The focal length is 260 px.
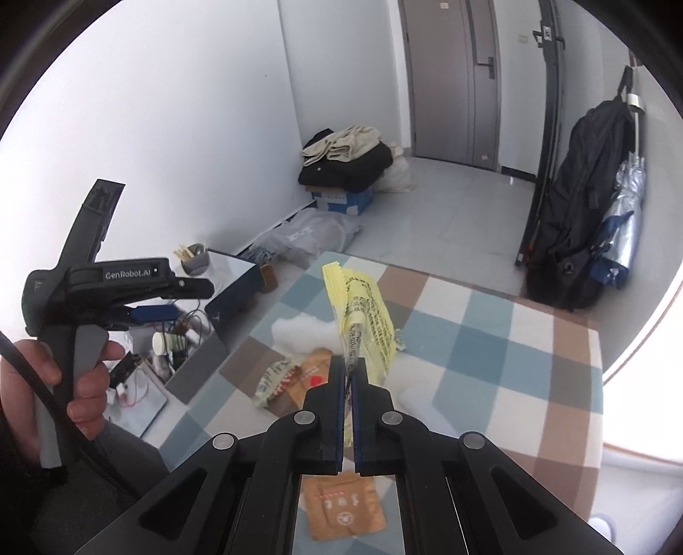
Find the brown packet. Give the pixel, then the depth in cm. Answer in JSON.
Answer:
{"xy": [344, 508], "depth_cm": 16.7}

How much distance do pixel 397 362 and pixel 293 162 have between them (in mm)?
1261

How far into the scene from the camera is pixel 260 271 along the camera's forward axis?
33.40 inches

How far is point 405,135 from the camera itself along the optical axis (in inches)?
85.12

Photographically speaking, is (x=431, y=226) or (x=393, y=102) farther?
(x=393, y=102)

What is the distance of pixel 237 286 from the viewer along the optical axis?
77.2 cm

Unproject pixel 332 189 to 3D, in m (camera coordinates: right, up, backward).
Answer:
(-0.082, 0.582, -1.357)

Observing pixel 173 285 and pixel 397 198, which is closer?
pixel 173 285

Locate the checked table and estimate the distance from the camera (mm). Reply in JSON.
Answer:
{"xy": [491, 342], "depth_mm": 268}

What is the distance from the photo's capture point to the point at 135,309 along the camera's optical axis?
204 mm

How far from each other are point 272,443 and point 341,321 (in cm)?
7.4

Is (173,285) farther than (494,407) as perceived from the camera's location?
No

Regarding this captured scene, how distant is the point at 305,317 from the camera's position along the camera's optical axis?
0.33 m

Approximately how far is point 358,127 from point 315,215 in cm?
64.1

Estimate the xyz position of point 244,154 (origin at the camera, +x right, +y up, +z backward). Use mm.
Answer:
(-452, 620, -970)

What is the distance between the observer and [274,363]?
28.5 centimetres

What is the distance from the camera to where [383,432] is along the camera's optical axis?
0.236ft

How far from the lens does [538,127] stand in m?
1.40

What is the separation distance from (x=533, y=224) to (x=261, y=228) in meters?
1.21
